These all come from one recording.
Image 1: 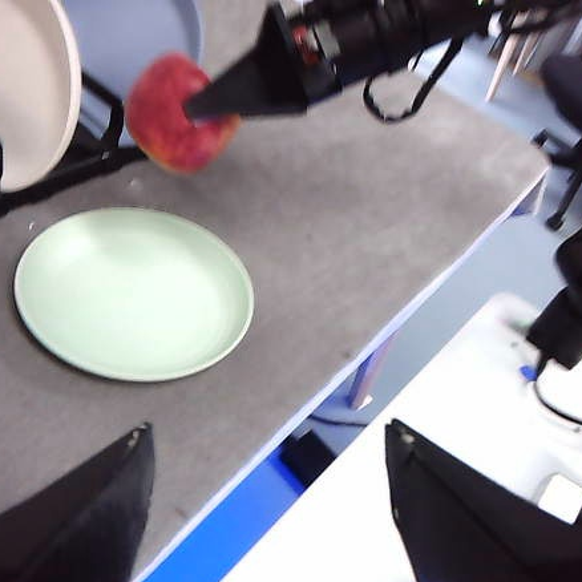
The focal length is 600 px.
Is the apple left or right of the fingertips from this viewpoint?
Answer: left
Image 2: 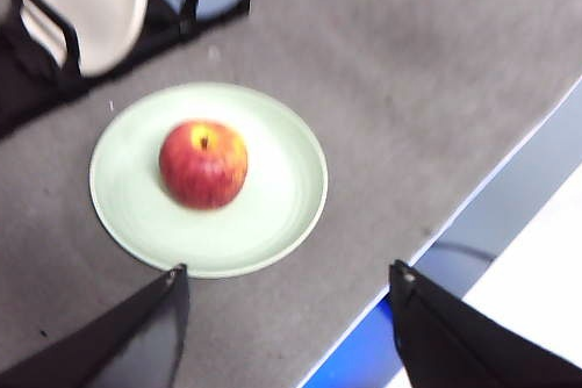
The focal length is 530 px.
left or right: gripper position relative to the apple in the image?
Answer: right
